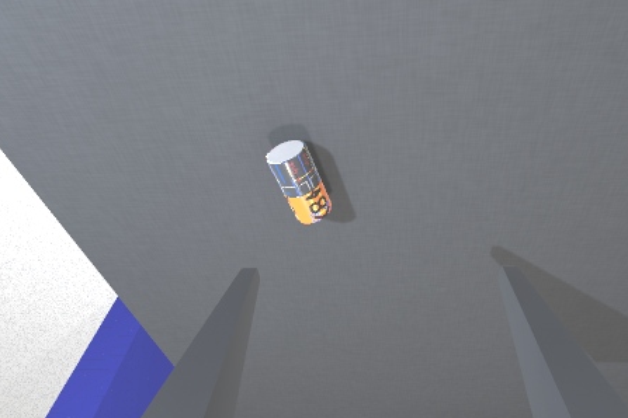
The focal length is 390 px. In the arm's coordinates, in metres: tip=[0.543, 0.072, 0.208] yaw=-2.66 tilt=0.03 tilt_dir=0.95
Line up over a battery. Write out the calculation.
Battery: pixel (299, 181)
Spot straight below the gripper: (379, 111)
Error right in the picture ≈ -0.048 m
Error up in the picture ≈ -0.034 m
Picture right, in the arm's axes = (cos(yaw), sin(yaw)) = (cos(-2.66), sin(-2.66)) = (-0.886, -0.463)
Picture up, in the arm's axes = (-sin(yaw), cos(yaw)) = (0.463, -0.886)
Move = error right * picture right + error up * picture up = -0.048 * (-0.886, -0.463) + (-0.034) * (0.463, -0.886) = (0.027, 0.052) m
Goal = tip + move = (0.543, 0.072) + (0.027, 0.052) = (0.570, 0.124) m
Distance to move = sqrt(0.027^2 + 0.052^2) = 0.059 m
Already lined up (within 0.02 m)? 0.059 >= 0.02, so no
